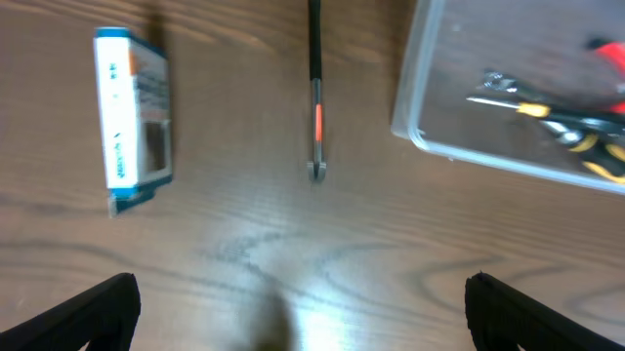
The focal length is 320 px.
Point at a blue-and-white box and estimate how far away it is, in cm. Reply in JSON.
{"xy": [131, 62], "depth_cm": 24.7}
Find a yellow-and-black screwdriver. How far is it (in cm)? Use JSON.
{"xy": [602, 155], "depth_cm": 32.4}
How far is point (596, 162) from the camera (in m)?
0.328
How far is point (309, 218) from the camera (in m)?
0.342
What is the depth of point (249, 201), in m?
0.337
